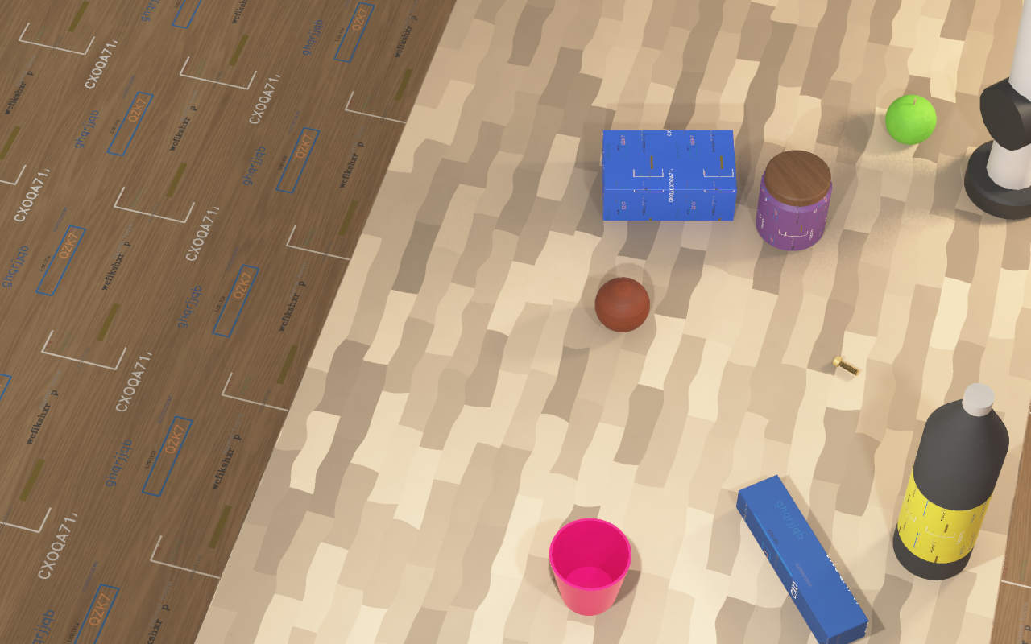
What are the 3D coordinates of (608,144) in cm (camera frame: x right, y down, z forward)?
(11.7, -22.3, 263.1)

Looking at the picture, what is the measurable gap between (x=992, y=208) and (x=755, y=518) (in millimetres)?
562

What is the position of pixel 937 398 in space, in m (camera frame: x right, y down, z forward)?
(0.499, 0.091, 2.484)

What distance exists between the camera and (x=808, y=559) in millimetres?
2318

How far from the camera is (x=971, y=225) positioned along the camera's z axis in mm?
2632

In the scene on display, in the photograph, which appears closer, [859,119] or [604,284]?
[604,284]

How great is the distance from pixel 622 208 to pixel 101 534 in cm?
102.7

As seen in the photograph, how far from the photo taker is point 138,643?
119.76 inches

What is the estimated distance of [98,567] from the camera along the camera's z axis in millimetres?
3115

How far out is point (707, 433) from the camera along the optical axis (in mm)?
2459

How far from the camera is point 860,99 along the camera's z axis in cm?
275.4

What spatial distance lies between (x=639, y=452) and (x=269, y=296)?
1113mm

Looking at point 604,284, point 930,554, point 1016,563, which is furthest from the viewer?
point 1016,563

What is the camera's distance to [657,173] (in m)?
2.60

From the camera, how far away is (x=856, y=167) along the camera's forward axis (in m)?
2.69

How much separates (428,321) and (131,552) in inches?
32.14

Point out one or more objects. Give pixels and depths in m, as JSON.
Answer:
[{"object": "box", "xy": [801, 563], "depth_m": 2.316}]

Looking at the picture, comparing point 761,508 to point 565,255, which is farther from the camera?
point 565,255
